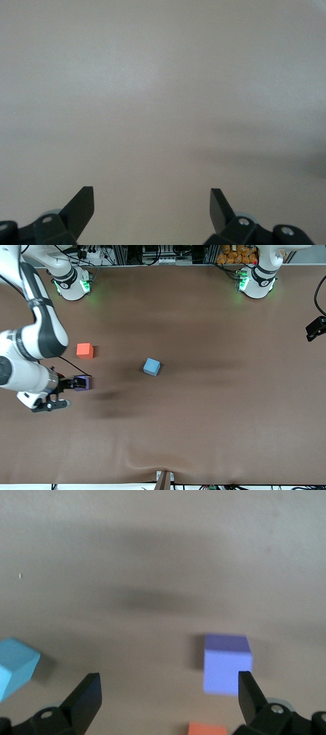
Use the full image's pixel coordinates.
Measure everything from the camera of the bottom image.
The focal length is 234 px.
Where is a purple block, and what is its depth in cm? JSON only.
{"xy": [226, 664], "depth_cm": 30.0}
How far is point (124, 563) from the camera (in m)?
0.349
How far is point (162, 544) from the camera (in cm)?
33.5
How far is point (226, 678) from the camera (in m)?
0.305
